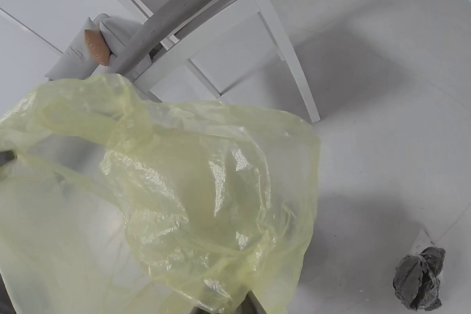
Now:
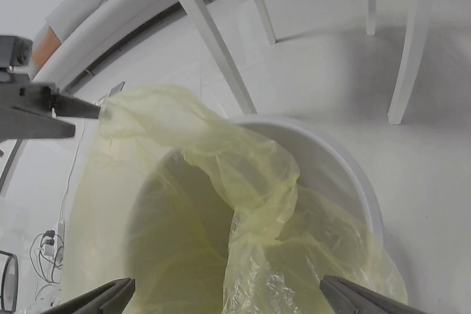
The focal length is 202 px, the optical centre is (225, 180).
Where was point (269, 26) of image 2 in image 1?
[211, 86]
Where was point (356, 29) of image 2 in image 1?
[274, 59]
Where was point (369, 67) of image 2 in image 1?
[289, 87]
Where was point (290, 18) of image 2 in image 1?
[225, 70]
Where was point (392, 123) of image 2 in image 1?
[315, 122]
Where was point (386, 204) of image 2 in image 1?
[328, 177]
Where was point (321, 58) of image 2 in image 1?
[255, 95]
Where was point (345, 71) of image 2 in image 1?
[273, 98]
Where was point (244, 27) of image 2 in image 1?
[194, 90]
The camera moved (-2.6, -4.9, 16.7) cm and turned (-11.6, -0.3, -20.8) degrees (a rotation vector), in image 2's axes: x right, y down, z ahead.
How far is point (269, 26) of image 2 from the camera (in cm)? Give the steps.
In image 1: (211, 86)
Lens distortion: too large to triangulate
Depth ~ 56.3 cm
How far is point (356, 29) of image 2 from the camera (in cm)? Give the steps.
In image 1: (274, 59)
Lens distortion: too large to triangulate
Depth ~ 49.2 cm
